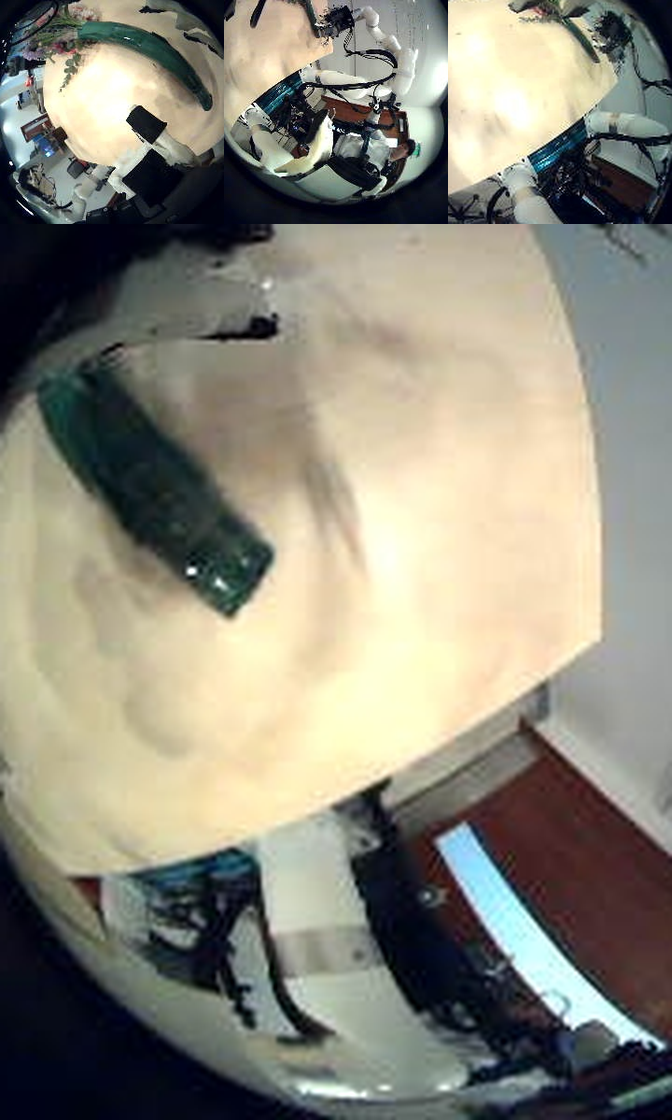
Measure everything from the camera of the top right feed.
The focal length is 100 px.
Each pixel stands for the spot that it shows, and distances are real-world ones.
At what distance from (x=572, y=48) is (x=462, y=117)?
20.28 inches

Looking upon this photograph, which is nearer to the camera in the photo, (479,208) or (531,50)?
(531,50)

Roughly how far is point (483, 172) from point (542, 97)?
319 millimetres

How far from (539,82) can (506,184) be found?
378 millimetres

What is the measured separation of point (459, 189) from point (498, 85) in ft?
1.28

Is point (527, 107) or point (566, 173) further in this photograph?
point (566, 173)

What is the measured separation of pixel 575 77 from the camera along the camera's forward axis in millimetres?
447

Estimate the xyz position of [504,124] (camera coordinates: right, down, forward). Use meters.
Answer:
(-0.154, 0.034, 0.262)

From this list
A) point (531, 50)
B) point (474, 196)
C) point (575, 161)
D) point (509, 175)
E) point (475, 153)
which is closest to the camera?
point (475, 153)

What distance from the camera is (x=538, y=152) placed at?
395 millimetres

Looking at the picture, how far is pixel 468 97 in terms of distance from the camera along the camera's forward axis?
195 millimetres

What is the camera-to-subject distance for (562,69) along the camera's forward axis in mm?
403

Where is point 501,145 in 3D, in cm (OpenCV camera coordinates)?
(-16.6, 10.1, 25.2)

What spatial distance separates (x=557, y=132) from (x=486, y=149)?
25.5 centimetres

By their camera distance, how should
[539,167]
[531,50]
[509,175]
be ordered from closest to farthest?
[509,175], [531,50], [539,167]

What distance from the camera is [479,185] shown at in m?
0.74

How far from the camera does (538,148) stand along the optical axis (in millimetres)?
335

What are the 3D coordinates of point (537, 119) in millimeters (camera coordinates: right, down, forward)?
(-71, 26, 329)

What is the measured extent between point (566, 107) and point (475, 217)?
1697 mm

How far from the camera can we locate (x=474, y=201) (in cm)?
63.7

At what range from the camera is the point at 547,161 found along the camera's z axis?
0.43 meters

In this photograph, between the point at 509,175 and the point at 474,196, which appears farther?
the point at 474,196

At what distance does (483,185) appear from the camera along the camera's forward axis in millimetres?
770
